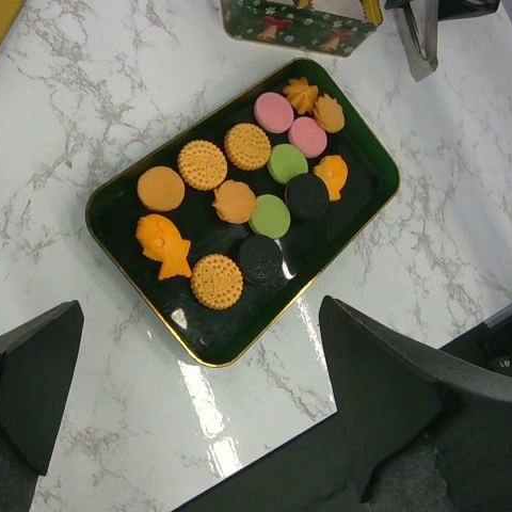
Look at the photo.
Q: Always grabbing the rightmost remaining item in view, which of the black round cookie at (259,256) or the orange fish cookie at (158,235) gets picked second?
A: the orange fish cookie
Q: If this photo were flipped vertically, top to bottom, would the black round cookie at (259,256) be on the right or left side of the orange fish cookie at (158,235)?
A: right
